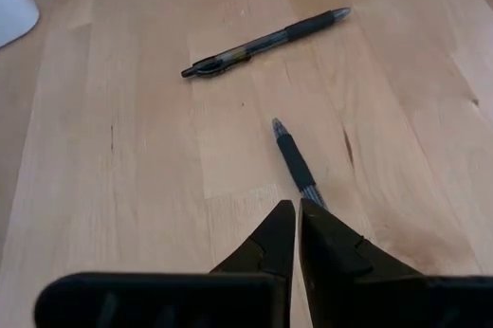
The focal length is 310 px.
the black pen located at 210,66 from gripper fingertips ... 16.8 cm
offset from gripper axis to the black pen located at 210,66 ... left 5.3 cm, up 4.3 cm
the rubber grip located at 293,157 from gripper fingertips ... 8.8 cm
